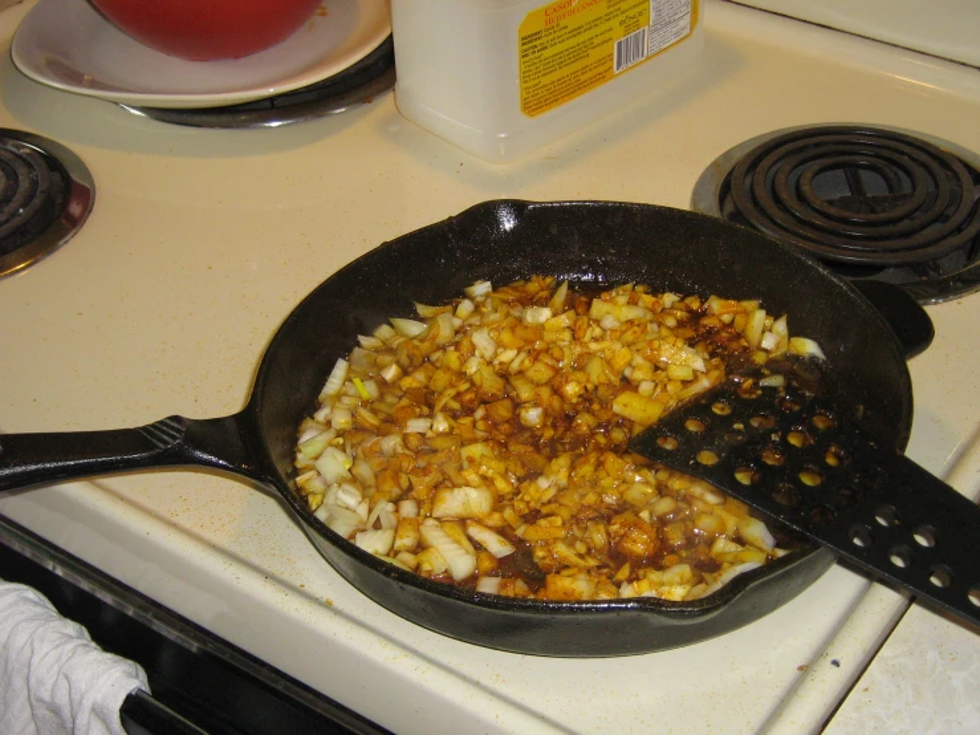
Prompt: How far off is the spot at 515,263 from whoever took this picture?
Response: Roughly 845 mm.

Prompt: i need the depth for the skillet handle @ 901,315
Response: Roughly 750 mm.

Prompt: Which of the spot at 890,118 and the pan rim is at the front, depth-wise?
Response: The pan rim.

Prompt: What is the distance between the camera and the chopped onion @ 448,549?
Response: Roughly 694 mm.

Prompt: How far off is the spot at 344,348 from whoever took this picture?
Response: Roughly 804 mm.

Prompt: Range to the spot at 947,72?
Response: Roughly 988 mm.

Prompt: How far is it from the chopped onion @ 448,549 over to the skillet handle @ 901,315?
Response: Roughly 254 mm.

